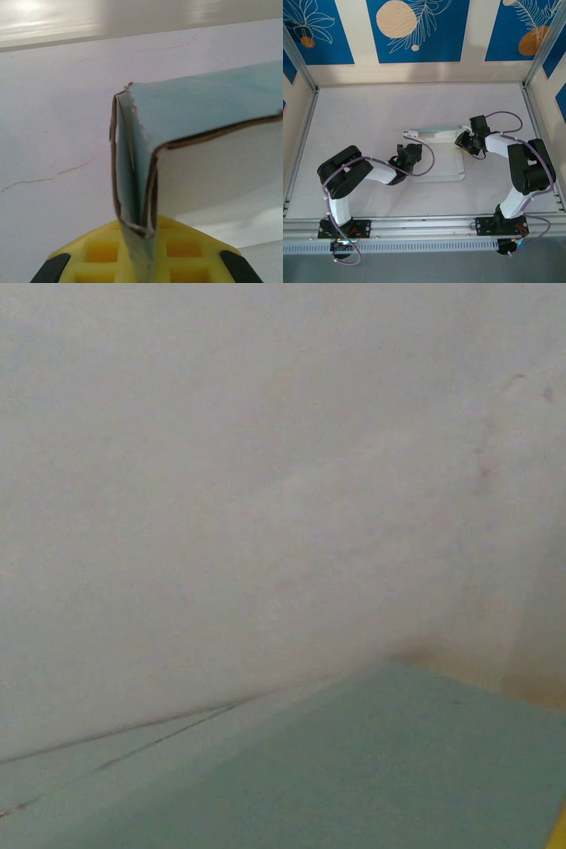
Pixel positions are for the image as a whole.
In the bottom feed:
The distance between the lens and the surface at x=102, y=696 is 14 centimetres.
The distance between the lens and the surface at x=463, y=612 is 8 centimetres.
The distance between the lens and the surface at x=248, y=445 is 10 centimetres.
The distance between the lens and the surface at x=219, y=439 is 11 centimetres.
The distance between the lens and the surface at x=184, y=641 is 12 centimetres.
